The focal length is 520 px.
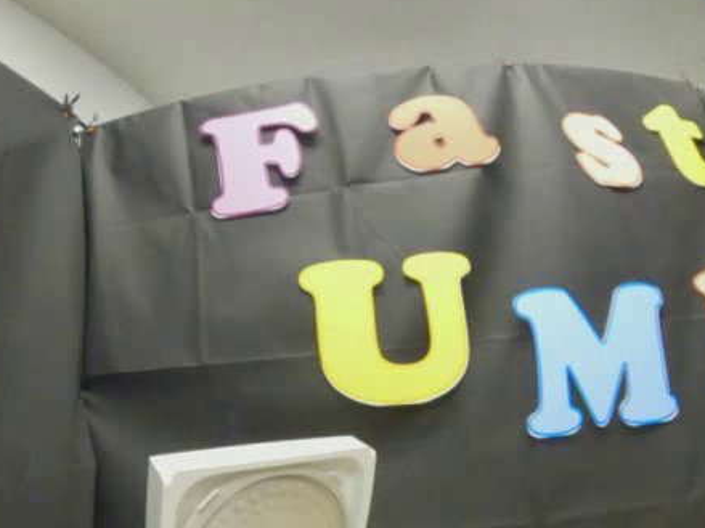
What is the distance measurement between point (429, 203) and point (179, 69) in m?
2.462

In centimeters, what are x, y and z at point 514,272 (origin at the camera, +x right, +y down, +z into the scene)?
(34.3, -0.1, 104.6)

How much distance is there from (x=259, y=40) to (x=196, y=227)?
212.3 cm

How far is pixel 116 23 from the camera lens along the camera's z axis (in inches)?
96.78

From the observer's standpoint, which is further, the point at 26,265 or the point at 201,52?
the point at 201,52

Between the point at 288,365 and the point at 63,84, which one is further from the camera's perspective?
the point at 63,84

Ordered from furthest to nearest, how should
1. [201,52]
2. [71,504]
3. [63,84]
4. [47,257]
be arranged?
[201,52] → [63,84] → [47,257] → [71,504]

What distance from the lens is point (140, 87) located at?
9.923 ft

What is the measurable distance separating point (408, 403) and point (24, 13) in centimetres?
279.5

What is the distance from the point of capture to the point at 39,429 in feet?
2.756

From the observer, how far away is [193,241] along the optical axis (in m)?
1.171

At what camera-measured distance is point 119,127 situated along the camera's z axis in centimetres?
137.8

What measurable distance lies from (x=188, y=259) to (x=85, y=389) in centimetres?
43.4

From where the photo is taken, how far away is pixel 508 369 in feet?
3.179

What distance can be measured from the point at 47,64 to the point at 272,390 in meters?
2.333

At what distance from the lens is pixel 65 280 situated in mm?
1093

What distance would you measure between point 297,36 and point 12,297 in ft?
8.263

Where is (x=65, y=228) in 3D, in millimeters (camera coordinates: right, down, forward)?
(-706, -130, 1156)

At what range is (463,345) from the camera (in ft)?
3.250

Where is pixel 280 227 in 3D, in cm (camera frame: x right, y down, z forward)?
(-15.8, -9.3, 115.8)

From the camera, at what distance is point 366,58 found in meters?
2.983

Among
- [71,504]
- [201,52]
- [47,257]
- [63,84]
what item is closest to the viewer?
[71,504]
